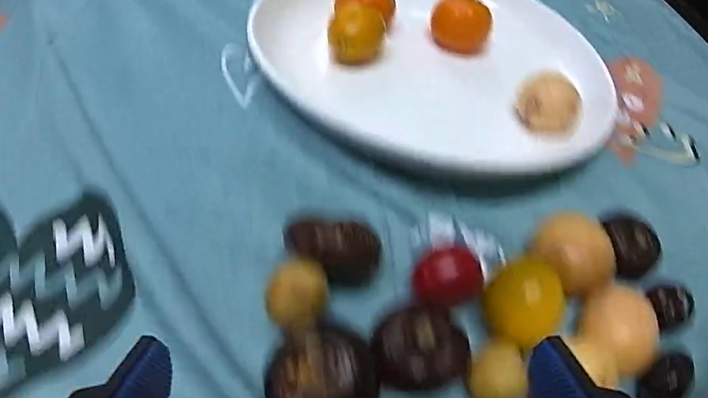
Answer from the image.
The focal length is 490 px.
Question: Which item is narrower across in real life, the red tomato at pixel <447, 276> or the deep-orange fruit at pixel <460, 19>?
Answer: red tomato

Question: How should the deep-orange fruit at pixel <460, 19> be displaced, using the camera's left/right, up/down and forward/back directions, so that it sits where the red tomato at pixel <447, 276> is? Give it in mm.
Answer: left 37, down 162, back 119

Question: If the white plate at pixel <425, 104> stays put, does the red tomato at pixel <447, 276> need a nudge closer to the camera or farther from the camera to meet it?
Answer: farther

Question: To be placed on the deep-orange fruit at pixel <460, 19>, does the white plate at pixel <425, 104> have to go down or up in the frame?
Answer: up

